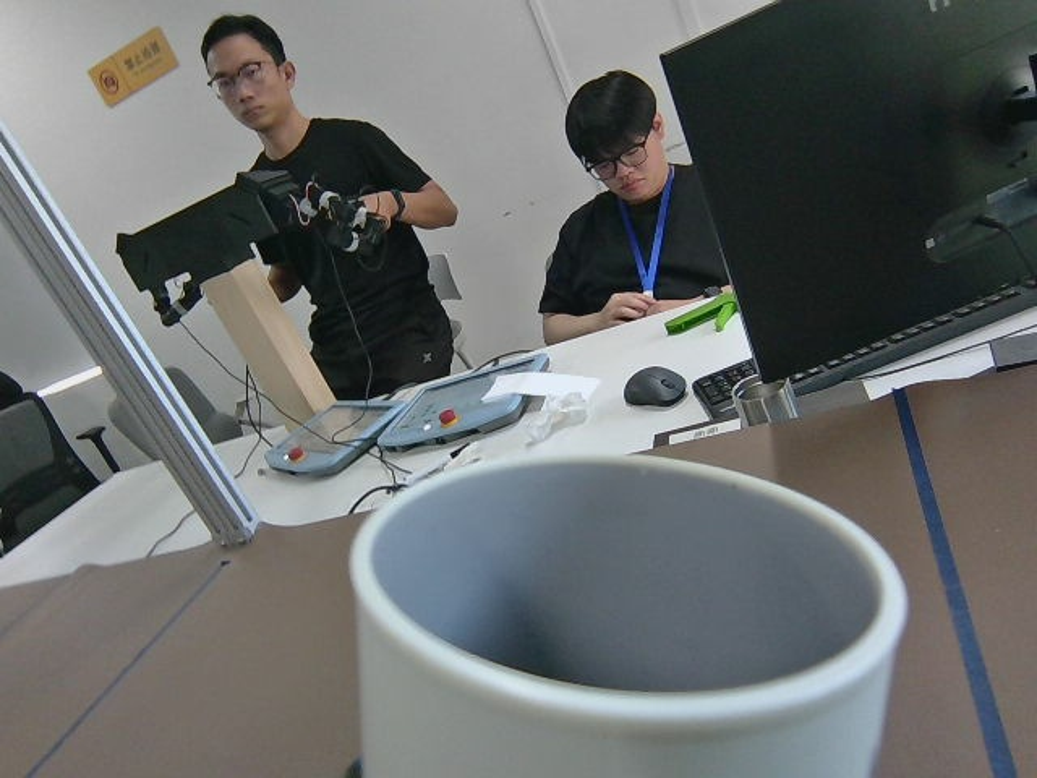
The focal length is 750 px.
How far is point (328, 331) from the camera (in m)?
1.893
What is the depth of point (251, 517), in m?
0.968
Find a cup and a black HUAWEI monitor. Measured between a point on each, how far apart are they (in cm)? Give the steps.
Cup: pixel (588, 616), depth ≈ 15.4 cm
Black HUAWEI monitor: pixel (862, 130), depth ≈ 63.2 cm
Offset in the image plane ≈ 38.1 cm
Depth offset = 63.2 - 15.4 = 47.8 cm
Straight-line distance = √(offset in the image plane² + depth offset²) = √(38.1² + 47.8²) = 61.1 cm
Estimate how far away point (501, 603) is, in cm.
14.8
